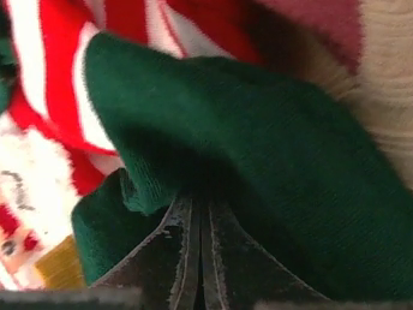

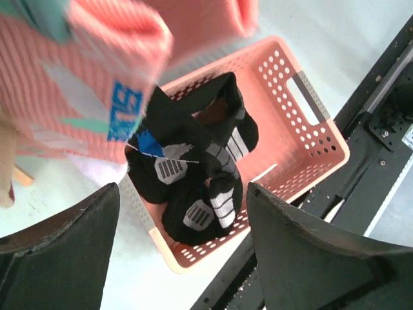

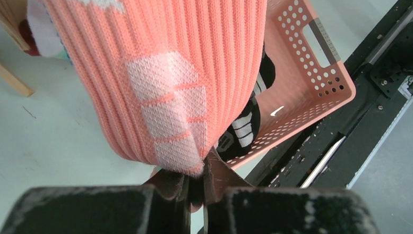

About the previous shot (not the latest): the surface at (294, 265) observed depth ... 8.7 centimetres
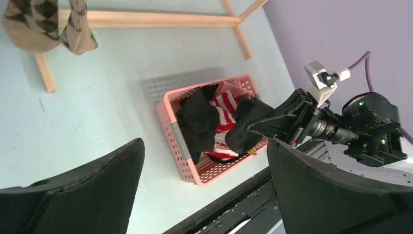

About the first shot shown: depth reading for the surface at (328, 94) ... 9.6 centimetres
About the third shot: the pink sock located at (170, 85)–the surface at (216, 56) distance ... 2.2 centimetres
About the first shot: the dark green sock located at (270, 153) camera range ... 9.3 centimetres
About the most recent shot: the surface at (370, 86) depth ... 67.1 centimetres
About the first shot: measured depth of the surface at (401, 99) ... 9.0 centimetres
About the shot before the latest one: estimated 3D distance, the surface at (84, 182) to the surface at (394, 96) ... 62.2 centimetres
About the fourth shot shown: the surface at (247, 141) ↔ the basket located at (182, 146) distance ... 13.4 centimetres
